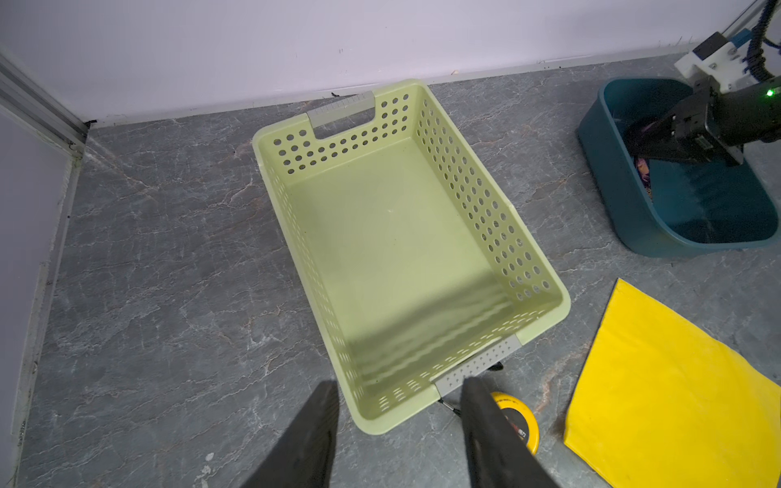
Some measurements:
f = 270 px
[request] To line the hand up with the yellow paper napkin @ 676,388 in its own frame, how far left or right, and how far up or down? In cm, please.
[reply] 31.2 right, then 18.4 down
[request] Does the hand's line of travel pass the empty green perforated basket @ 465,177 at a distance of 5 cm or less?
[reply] no
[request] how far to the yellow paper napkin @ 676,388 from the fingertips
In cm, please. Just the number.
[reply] 38.7
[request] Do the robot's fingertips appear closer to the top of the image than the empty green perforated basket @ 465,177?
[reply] no
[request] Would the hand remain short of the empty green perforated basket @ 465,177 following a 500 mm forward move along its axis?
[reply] no
